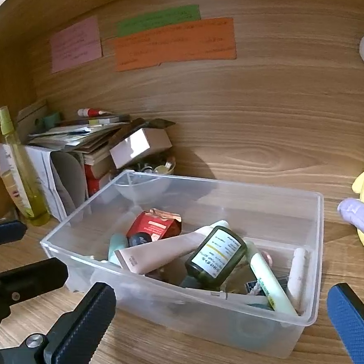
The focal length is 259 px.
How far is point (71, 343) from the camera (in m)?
0.063
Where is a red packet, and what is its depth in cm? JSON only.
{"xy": [153, 226], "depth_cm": 30.7}
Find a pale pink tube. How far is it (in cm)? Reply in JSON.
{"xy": [158, 253], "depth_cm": 24.4}
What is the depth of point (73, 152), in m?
0.339
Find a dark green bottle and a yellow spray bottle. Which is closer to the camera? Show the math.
Dark green bottle: pixel (214, 257), depth ≈ 23.7 cm
Yellow spray bottle: pixel (22, 165), depth ≈ 32.5 cm
Depths: 23.7 < 32.5
Answer: dark green bottle
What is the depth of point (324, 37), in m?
0.254
